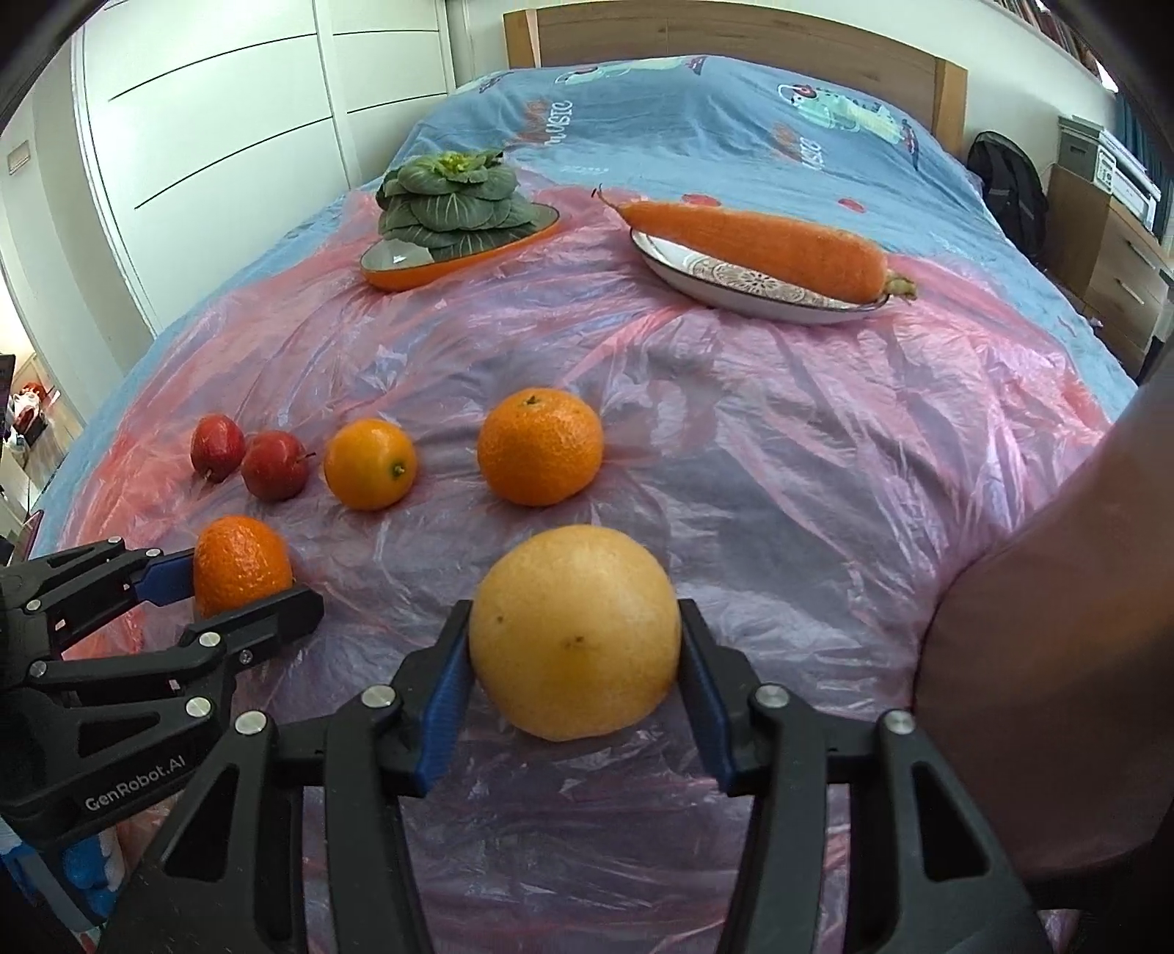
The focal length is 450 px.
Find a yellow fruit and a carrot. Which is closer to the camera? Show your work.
Yellow fruit: at (577, 621), depth ≈ 8.7 cm
Carrot: at (833, 263), depth ≈ 22.0 cm
Comparison: 8.7 < 22.0
Closer: yellow fruit
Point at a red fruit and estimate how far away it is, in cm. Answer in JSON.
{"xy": [218, 442], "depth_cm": 18.2}
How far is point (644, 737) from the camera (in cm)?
10.9
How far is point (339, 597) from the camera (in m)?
0.144
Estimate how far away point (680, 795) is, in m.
0.097
